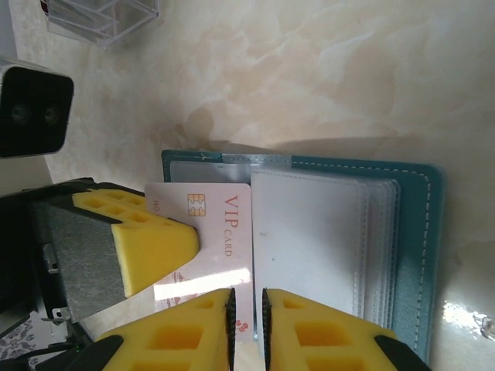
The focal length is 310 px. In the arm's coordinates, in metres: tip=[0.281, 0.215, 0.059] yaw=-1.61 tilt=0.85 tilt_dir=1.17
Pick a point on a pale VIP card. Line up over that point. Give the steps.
Pale VIP card: at (215, 208)
Going straight down, the gripper lands at: (311, 271)
Gap right in the picture ≈ -0.053 m
Gap up in the picture ≈ 0.016 m
Picture right, in the arm's axes = (cos(yaw), sin(yaw)) = (cos(-1.61), sin(-1.61)) = (-0.039, -0.999)
Picture up, in the arm's axes = (-sin(yaw), cos(yaw)) = (0.999, -0.039)
Move = gap right · picture right + gap up · picture up = -0.053 · (-0.039, -0.999) + 0.016 · (0.999, -0.039) = (0.018, 0.052) m
Target = tip + move = (0.281, 0.215) + (0.018, 0.052) = (0.299, 0.267) m
Length of the move = √(0.018² + 0.052²) = 0.055 m
Lined up before the move (within 0.02 m)? 0.055 ≥ 0.02, so no
